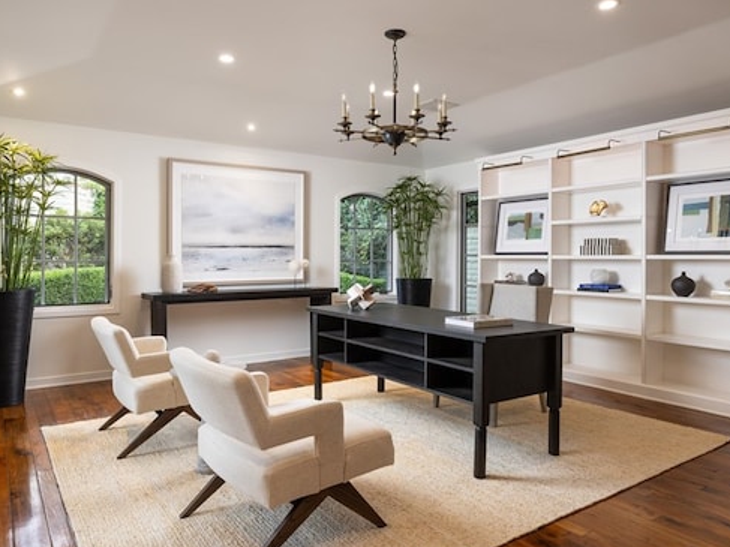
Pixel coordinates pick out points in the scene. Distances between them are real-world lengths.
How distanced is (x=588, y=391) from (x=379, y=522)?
3.16 m

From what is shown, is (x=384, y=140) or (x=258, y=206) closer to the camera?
(x=384, y=140)

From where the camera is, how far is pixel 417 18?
3.40m

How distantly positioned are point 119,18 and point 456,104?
2914 millimetres

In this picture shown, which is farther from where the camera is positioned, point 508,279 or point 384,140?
point 508,279

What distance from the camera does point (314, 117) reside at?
5.66 metres

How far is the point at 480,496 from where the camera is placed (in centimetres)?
290

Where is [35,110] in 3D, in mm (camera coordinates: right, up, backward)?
(-2869, 1424, -4919)

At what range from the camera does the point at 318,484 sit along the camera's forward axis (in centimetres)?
236

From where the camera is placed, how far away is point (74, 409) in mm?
4502

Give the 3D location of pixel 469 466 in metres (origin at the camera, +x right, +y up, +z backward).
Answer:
(0.61, -1.11, -3.29)

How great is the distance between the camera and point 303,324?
22.1ft

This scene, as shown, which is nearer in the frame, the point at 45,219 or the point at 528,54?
the point at 528,54

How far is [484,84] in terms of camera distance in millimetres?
4673

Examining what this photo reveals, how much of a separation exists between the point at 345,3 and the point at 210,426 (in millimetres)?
2403

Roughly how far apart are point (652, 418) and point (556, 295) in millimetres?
1810

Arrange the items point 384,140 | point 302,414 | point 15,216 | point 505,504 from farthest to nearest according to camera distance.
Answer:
point 15,216
point 384,140
point 505,504
point 302,414

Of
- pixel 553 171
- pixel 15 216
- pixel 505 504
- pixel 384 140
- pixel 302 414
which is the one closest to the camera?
pixel 302 414

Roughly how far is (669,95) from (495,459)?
128 inches

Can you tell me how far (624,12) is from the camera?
3.30 meters

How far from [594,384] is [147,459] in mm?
3902

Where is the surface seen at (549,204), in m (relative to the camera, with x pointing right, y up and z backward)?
(1.87, 0.70, -5.73)

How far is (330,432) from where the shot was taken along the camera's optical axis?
2.37 meters
